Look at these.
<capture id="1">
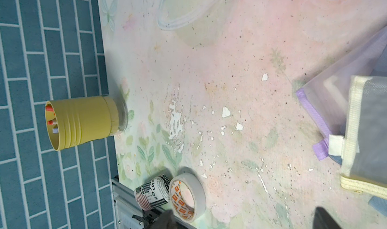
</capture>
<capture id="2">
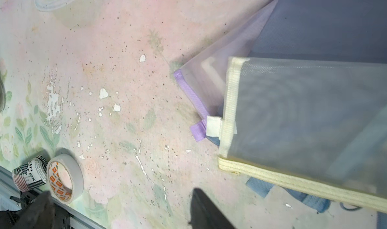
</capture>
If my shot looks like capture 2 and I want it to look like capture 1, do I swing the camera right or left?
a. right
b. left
b.
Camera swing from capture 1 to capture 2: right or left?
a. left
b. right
b.
